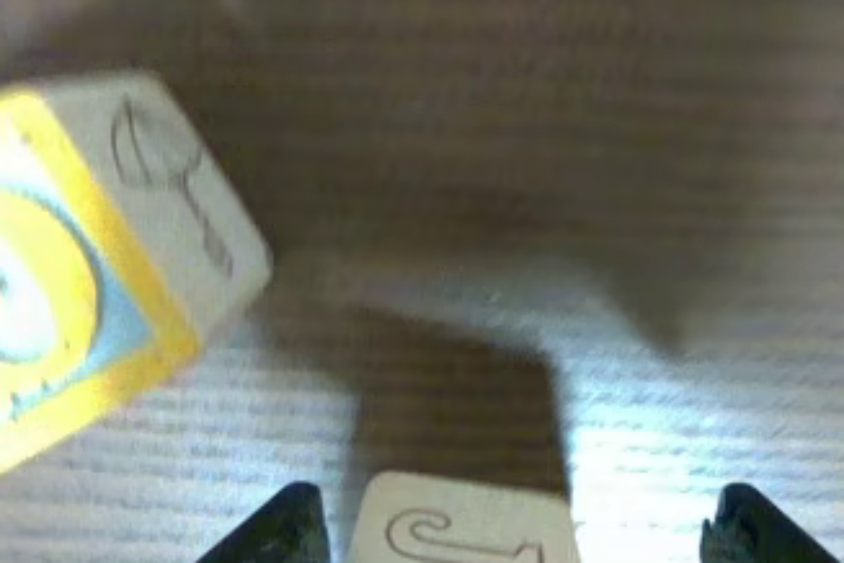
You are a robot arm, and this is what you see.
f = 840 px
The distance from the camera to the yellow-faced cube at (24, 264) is 79 mm.
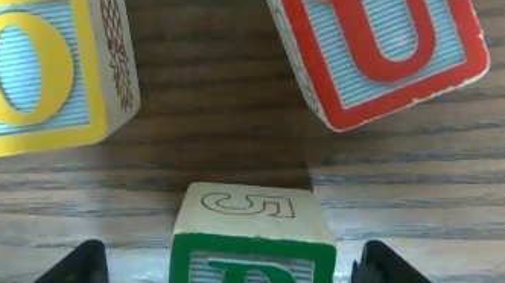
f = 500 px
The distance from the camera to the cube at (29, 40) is 85 mm.
